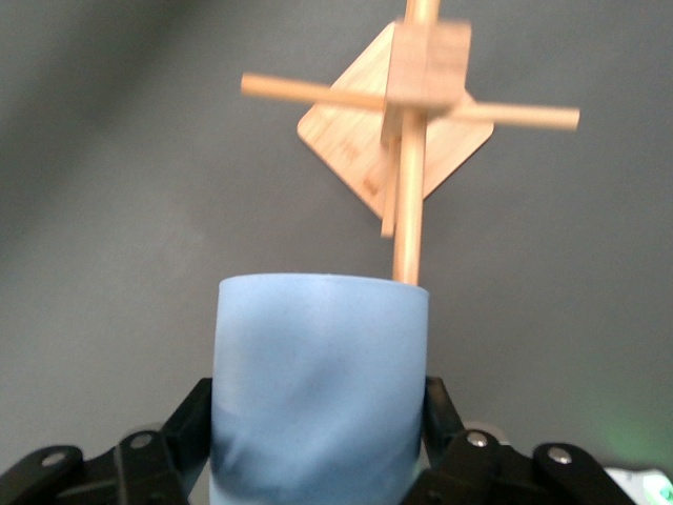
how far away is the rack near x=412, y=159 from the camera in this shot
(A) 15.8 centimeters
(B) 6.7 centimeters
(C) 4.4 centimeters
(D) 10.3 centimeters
A

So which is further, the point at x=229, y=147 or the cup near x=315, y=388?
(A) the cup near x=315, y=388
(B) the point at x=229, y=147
B

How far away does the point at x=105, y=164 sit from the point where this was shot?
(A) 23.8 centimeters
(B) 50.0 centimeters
B

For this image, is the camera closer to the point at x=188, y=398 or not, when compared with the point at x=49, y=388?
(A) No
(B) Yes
B

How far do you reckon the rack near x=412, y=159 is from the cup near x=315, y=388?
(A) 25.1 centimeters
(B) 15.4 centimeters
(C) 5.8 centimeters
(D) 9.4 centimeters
D

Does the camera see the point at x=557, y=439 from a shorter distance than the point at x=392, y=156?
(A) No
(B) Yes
A

